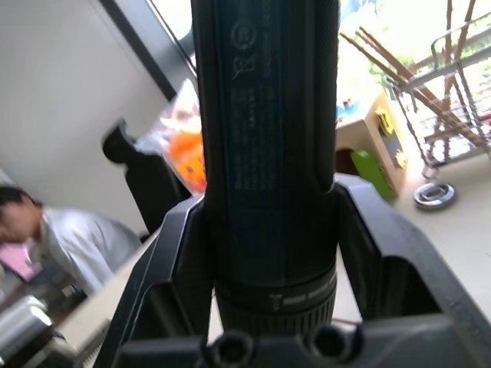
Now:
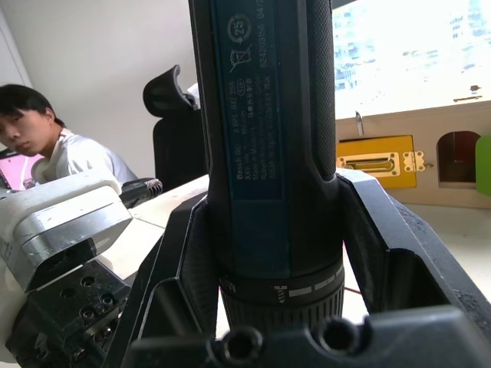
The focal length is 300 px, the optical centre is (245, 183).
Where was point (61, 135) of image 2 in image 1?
[43, 213]
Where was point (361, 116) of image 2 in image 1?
hidden
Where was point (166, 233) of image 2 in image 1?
on the gripper
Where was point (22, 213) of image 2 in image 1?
out of view
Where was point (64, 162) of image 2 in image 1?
[54, 240]
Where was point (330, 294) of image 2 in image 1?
on the gripper
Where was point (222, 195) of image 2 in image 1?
on the gripper
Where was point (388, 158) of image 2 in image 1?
hidden
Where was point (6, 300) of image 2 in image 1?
out of view
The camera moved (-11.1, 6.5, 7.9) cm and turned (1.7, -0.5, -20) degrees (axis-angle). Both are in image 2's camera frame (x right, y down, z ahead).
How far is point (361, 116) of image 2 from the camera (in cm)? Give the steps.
In image 1: hidden, so can't triangulate
Depth by eye: about 41.1 cm
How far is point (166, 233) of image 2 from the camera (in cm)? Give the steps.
In image 1: it moves with the camera, so can't triangulate
Depth by eye: about 7.5 cm
